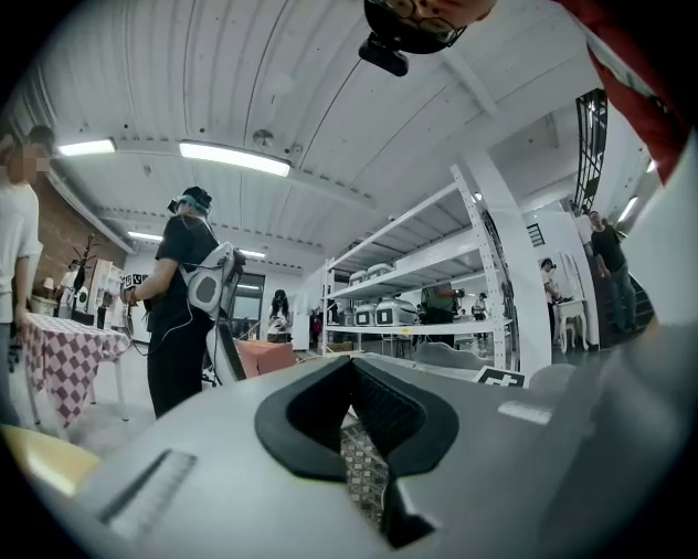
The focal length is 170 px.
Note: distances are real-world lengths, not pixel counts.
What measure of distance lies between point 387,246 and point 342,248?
7.398 feet

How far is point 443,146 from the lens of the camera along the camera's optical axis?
1391mm

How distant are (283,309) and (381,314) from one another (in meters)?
1.699

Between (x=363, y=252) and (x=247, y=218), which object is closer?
(x=363, y=252)

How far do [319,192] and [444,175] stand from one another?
1660 millimetres

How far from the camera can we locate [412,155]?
155.1 centimetres

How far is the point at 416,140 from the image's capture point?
136.9 cm

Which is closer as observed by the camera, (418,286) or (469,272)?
(469,272)

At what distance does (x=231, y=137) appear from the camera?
1150 millimetres

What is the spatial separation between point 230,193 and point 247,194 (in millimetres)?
268

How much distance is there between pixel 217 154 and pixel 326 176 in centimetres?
123.5

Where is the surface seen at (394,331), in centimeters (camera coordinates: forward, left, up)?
(117.9, -33.8, -38.9)

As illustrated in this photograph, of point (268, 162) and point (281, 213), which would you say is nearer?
point (268, 162)

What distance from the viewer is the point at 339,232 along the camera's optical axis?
3.112 metres

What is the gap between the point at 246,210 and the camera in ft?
7.541

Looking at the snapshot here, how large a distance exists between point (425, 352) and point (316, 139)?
8.067 ft

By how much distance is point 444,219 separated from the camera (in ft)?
3.801

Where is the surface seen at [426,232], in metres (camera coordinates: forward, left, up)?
(1.344, -0.680, 0.407)

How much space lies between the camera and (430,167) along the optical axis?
66.71 inches

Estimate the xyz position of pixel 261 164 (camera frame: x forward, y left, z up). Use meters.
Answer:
(1.257, 0.824, 1.085)

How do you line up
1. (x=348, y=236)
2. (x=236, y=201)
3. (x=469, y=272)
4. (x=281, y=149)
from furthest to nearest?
(x=348, y=236) > (x=236, y=201) > (x=281, y=149) > (x=469, y=272)

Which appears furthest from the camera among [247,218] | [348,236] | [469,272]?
[348,236]

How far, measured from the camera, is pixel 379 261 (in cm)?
190.9
